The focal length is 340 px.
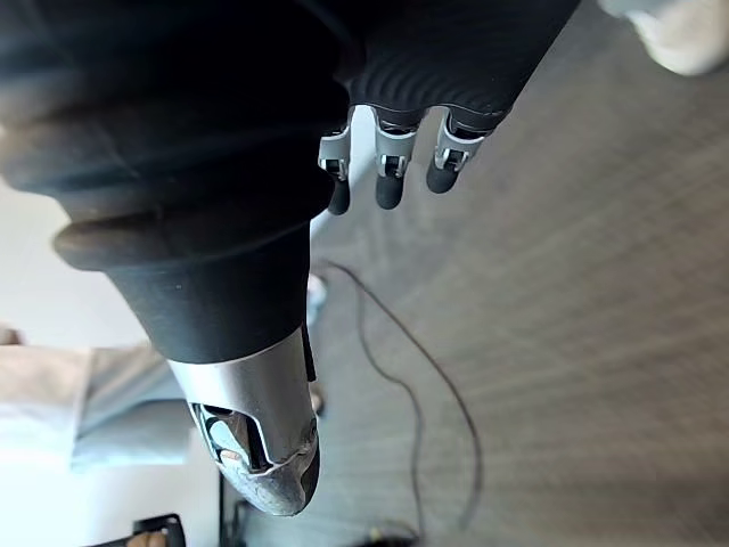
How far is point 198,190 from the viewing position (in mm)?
57

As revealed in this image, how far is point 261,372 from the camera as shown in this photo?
101 millimetres

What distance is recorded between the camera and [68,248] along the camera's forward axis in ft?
0.232

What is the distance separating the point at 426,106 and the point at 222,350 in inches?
3.26

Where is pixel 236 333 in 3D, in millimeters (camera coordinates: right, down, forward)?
(-29, 11, 85)

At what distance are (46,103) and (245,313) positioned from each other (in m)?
0.049

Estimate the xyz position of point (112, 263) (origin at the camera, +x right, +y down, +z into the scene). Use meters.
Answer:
(-0.046, -0.005, 0.065)

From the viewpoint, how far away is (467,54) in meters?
0.072

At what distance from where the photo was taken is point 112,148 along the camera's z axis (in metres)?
0.050

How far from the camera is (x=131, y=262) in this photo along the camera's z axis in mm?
64

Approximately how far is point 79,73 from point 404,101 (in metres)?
0.073

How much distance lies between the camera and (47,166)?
51 mm

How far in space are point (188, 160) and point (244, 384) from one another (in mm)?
69

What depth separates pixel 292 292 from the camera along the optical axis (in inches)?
3.69

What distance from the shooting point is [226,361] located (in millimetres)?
94

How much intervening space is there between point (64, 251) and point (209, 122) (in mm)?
48

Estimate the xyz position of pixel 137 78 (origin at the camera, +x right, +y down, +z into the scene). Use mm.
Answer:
(-29, -28, 46)
